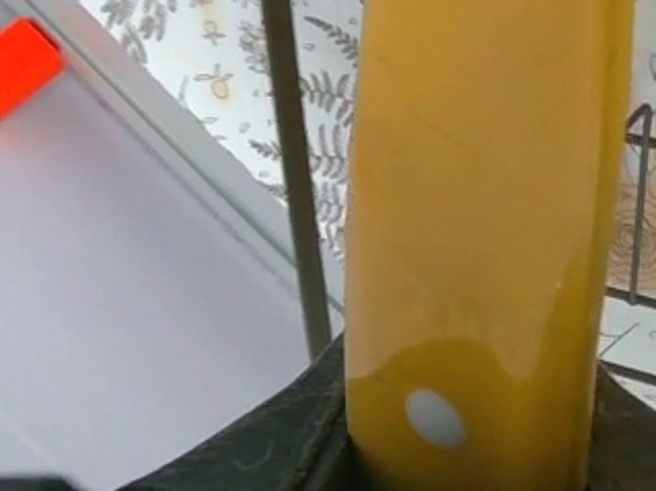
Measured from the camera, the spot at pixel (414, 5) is 8.4 cm away.
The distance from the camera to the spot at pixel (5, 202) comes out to 46.1 cm.
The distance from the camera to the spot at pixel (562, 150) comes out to 7.8 cm.
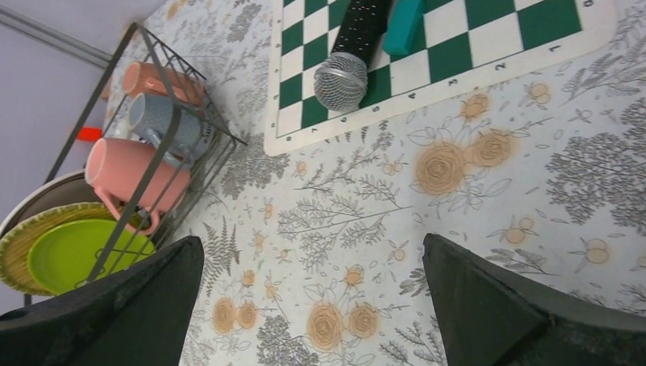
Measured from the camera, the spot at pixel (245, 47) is 54.4 cm away.
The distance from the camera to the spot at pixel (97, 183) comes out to 44.1 cm.
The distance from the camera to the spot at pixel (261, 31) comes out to 52.9 cm.
